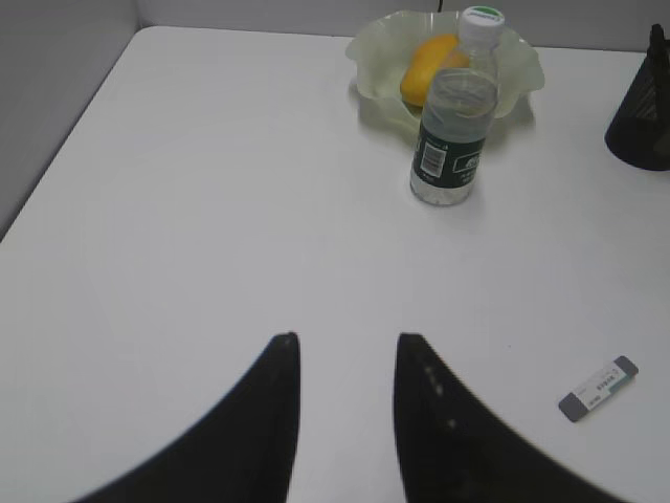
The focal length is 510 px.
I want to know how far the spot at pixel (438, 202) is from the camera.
48.2 cm

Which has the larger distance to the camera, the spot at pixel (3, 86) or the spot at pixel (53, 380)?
the spot at pixel (3, 86)

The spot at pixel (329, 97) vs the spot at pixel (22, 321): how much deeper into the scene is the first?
20.4 cm

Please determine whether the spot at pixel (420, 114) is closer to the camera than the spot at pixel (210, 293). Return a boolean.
false

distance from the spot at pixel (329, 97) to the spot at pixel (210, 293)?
29.0 cm

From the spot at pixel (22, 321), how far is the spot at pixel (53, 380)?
6.2 cm

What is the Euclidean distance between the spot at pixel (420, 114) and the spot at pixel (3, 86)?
39.5 cm

